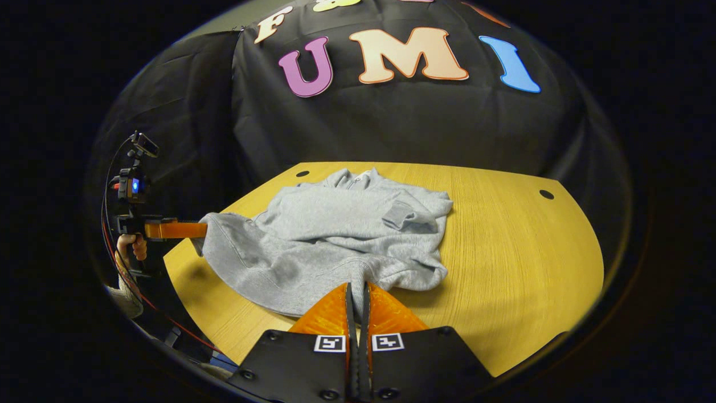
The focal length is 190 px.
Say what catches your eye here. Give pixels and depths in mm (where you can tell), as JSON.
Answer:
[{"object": "round-edged wooden table", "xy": [532, 263]}, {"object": "grey sweatshirt", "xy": [339, 229], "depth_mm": 322}]

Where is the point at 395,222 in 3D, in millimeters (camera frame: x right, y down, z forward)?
(62, 39, 302)

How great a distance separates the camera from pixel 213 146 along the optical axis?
80.5cm

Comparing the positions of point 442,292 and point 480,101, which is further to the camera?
point 480,101

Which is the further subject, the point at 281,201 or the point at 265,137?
the point at 265,137

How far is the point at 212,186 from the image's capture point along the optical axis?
2.789 feet

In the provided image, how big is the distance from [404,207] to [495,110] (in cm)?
53.7

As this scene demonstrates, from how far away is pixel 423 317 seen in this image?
177 millimetres

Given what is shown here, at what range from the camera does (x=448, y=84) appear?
43.4 cm

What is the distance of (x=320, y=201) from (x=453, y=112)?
541 millimetres

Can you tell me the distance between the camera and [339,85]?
578 mm

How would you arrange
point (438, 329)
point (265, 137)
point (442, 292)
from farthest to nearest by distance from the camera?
1. point (265, 137)
2. point (442, 292)
3. point (438, 329)

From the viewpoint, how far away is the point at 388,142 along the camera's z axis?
664mm

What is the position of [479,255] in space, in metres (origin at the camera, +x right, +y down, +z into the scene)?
(0.207, 0.103, 0.248)

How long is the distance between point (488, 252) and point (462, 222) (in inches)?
4.01

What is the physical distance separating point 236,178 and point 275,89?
2.366 feet

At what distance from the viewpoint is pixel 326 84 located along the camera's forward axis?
0.592m

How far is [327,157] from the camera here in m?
0.821
